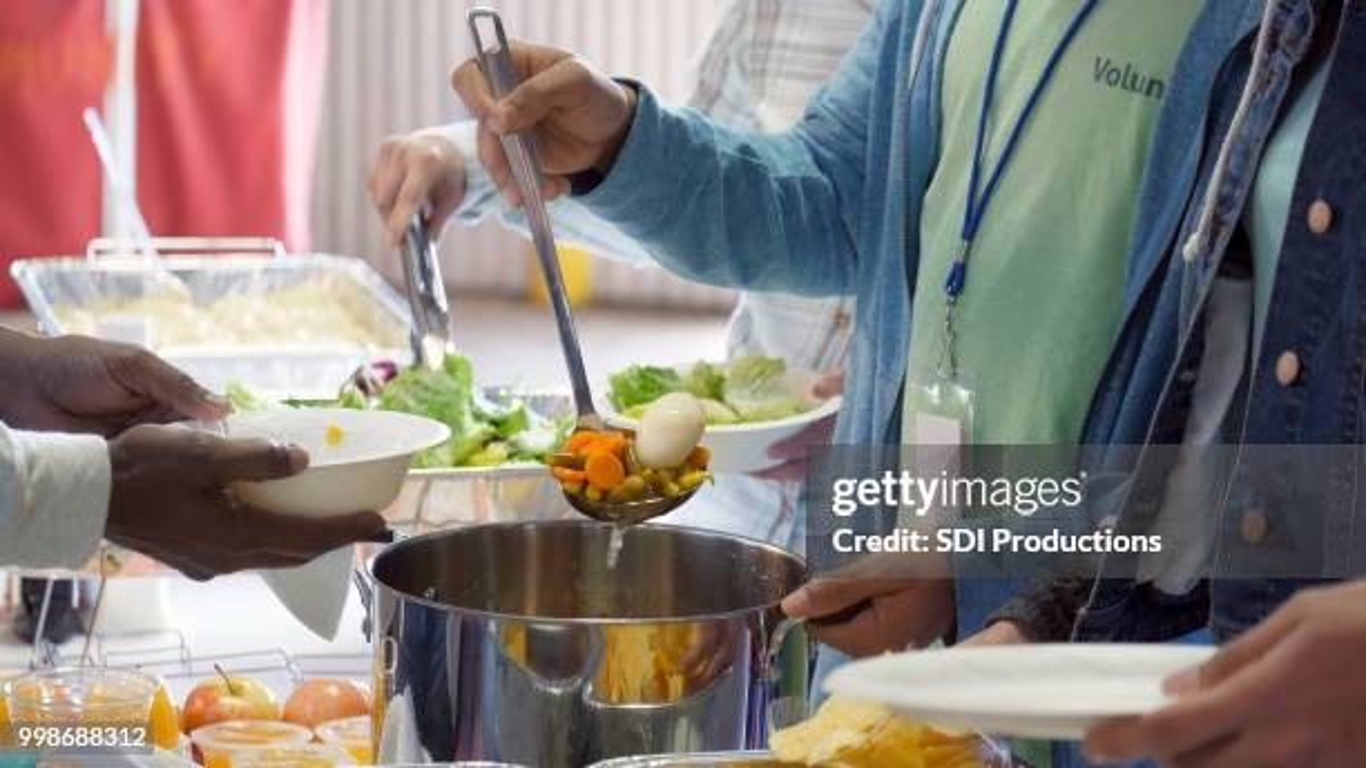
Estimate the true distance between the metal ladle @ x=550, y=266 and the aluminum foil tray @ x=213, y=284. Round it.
1.4m.

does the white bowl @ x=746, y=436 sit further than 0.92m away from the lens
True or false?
True.

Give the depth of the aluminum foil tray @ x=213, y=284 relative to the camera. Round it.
3.2m.

